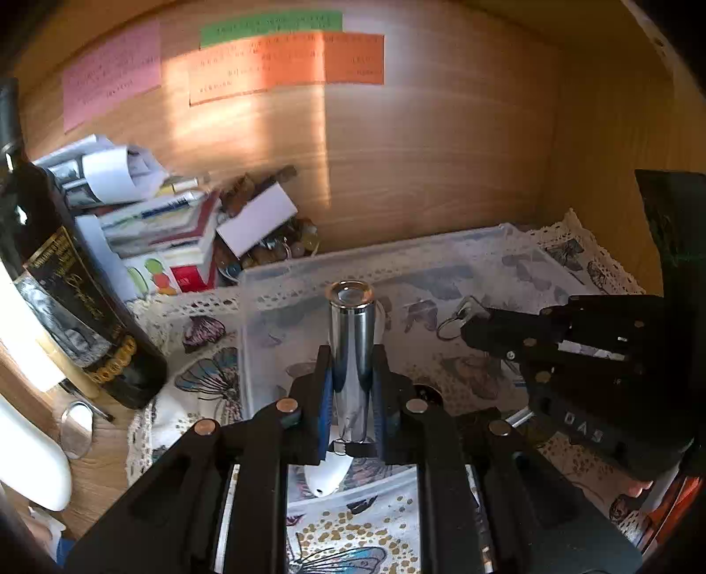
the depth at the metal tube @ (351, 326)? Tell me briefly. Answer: Looking through the camera, the metal tube @ (351, 326) is about 9 cm away.
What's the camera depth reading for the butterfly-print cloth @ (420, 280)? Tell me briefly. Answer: The distance between the lens and the butterfly-print cloth @ (420, 280) is 28 cm.
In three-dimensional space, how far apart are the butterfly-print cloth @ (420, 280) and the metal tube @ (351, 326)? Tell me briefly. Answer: The metal tube @ (351, 326) lies at a distance from the butterfly-print cloth @ (420, 280) of about 20 cm.
